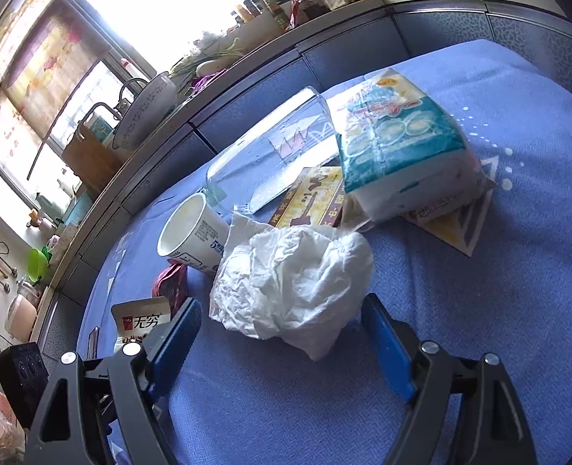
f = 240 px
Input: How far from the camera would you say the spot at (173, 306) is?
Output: 0.208 m
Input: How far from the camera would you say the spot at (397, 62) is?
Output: 0.608 m
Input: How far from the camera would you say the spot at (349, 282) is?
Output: 0.108 m
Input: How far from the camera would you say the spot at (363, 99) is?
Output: 0.130 m
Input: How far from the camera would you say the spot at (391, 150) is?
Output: 0.101 m
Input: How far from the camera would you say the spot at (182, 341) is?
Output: 0.092 m
